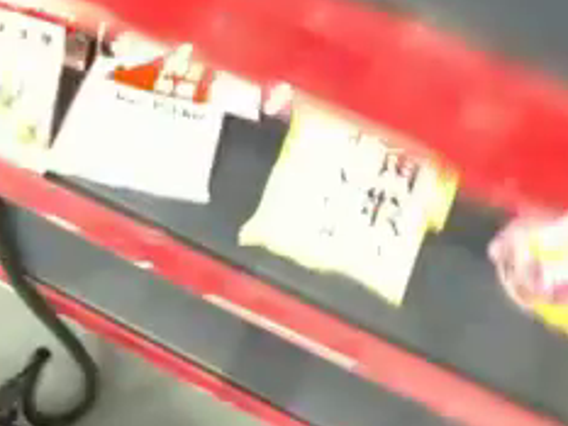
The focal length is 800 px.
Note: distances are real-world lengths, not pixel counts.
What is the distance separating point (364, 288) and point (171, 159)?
188mm

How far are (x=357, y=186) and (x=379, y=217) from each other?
30 millimetres

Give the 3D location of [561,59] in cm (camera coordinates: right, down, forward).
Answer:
(8.2, -4.6, 24.2)

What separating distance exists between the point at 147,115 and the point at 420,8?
0.441 metres

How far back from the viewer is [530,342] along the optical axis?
2.035ft

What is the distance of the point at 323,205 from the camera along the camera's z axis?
62.8cm

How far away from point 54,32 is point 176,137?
13.5 cm

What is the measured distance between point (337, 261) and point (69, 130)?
24.9cm

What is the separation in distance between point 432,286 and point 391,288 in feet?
0.120

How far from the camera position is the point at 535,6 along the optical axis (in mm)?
237

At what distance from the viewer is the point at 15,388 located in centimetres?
107.5

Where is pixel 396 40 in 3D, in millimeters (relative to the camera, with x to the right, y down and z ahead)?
(35, -55, 257)

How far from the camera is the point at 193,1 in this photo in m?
0.277

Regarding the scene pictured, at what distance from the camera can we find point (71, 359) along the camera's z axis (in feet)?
3.601

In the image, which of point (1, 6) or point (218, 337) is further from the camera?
point (218, 337)

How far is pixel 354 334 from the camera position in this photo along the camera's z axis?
2.052 feet

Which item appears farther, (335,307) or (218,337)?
(218,337)

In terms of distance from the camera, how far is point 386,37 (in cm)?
25.7

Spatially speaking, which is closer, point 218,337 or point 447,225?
point 447,225

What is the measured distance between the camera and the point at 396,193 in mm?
632

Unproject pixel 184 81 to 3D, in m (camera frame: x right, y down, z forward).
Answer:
(-0.085, -0.111, 0.663)
